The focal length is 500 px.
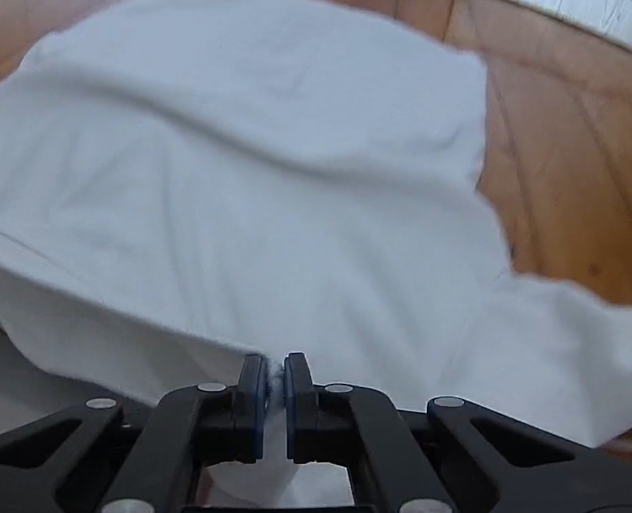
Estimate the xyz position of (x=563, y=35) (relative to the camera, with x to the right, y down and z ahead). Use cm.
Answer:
(48.9, -42.0, 82.4)

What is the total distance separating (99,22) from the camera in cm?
48.7

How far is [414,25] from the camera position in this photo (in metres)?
0.649

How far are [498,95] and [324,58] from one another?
20.6cm

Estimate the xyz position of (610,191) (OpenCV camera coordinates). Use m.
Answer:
(0.295, -0.062, 0.438)

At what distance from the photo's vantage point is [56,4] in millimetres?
537

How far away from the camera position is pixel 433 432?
0.277 feet

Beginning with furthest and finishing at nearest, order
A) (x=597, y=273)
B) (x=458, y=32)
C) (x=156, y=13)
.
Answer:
(x=458, y=32)
(x=156, y=13)
(x=597, y=273)

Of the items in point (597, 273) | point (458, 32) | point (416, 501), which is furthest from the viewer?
point (458, 32)

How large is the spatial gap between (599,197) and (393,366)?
0.324 m

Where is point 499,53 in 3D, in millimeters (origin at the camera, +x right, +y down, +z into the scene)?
(267, -286, 644)

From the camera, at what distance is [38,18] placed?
1.634 feet

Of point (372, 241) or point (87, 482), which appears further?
point (372, 241)

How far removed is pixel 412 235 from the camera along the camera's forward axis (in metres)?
0.293

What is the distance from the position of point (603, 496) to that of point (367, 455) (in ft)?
0.119

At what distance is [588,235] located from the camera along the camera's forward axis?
0.379 metres

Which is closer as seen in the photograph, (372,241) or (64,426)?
(64,426)

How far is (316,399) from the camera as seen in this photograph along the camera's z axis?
0.100 m

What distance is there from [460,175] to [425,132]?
0.064 m

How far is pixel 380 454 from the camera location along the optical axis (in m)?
0.071

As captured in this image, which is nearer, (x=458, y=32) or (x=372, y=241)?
(x=372, y=241)

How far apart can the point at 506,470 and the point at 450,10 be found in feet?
2.725

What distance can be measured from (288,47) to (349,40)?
0.261 feet
